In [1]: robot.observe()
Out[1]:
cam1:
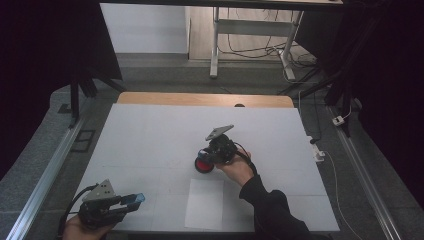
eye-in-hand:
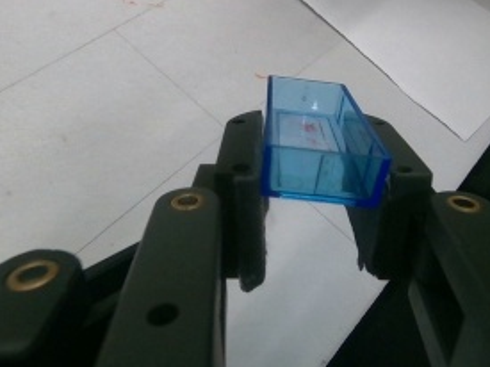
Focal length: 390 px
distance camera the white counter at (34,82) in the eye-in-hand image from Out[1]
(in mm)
about 205mm
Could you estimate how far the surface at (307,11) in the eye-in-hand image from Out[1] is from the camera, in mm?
about 244mm
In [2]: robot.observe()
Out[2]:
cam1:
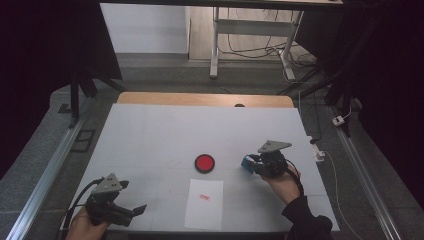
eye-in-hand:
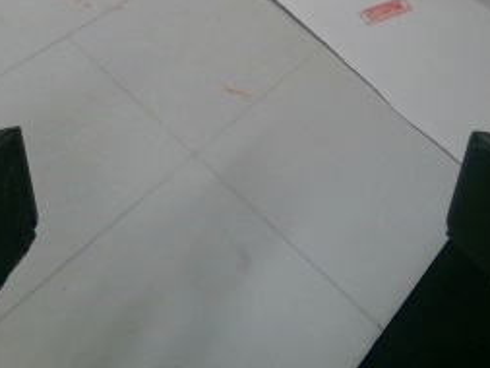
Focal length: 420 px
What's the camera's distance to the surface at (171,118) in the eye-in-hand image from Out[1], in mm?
about 202mm
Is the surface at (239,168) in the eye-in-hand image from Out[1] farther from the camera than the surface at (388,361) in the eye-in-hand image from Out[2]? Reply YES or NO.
NO
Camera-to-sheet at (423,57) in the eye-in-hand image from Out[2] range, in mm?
about 242mm
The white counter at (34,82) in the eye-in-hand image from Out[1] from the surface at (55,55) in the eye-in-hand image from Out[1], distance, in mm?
about 20mm
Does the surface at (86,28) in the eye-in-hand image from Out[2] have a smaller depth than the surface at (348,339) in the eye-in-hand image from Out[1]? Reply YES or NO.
NO
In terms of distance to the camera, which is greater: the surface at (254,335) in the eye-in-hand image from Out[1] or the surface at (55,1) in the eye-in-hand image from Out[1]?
the surface at (55,1) in the eye-in-hand image from Out[1]
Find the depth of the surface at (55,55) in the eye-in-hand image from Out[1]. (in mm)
about 214mm
